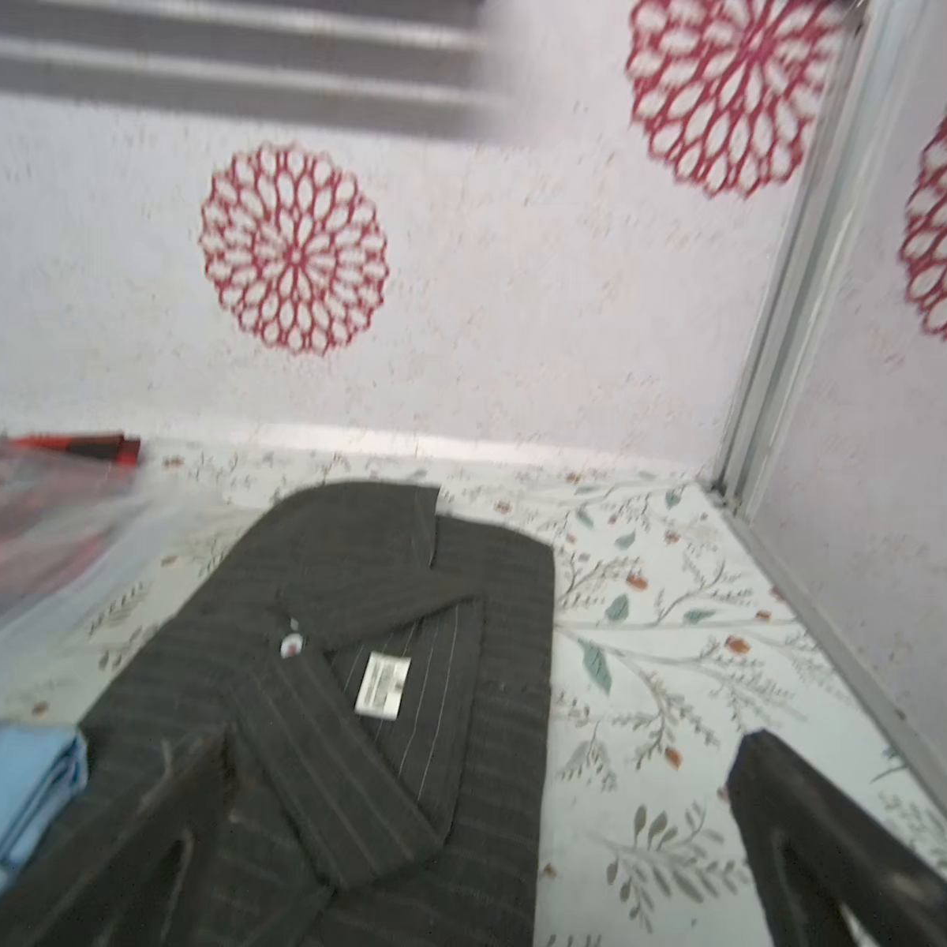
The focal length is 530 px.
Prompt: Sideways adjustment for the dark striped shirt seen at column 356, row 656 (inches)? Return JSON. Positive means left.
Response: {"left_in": 2.8}

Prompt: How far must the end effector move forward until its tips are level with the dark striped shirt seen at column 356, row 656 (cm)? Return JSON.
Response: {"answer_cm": 15.3}

